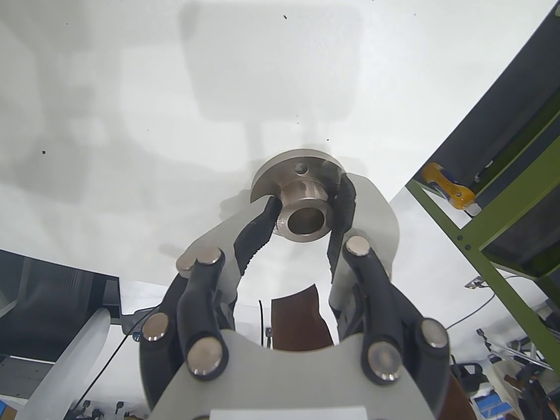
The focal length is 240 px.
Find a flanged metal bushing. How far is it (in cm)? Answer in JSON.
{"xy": [304, 220], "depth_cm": 11.9}
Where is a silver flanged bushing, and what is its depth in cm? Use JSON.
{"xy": [300, 176], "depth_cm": 11.9}
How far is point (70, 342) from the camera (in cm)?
54.6
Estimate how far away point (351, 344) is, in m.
0.061
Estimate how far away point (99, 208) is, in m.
0.126
